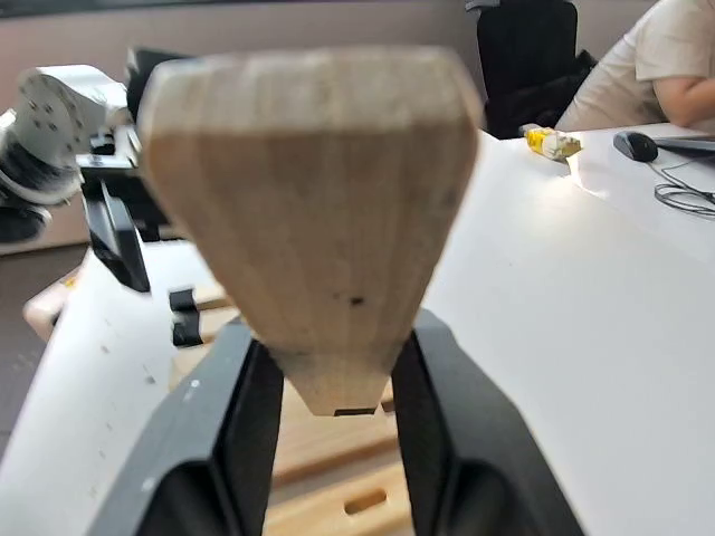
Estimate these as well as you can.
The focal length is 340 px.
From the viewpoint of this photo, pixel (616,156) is 64.7 cm away.
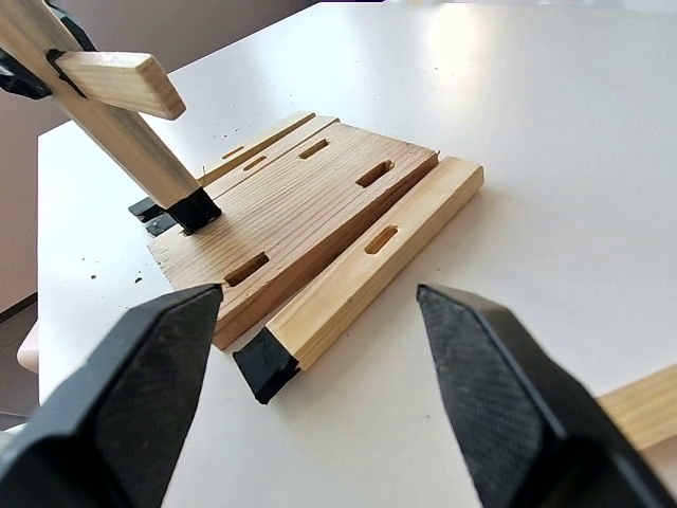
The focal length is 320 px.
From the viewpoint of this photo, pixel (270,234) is 23.4 cm away.
